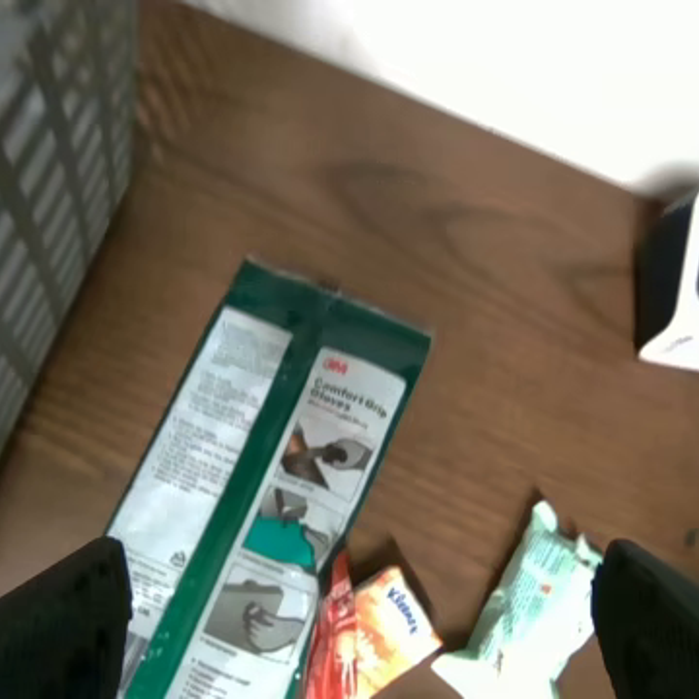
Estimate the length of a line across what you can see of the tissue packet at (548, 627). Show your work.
True size ~ 6.4 cm
Edge pixels: (493, 592), (580, 648)
Size in the image = sqrt((580 - 493)**2 + (648 - 592)**2) = 103 px
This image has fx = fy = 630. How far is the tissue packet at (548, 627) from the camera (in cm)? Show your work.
Distance from the camera = focal length * true size / size in the image = 630 * 6.4 / 103 = 39.1 cm
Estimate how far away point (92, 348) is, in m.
0.396
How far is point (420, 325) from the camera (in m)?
0.453
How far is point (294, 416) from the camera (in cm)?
39.1
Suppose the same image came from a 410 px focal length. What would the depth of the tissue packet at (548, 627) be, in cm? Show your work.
Distance from the camera = focal length * true size / size in the image = 410 * 6.4 / 103 = 25.5 cm
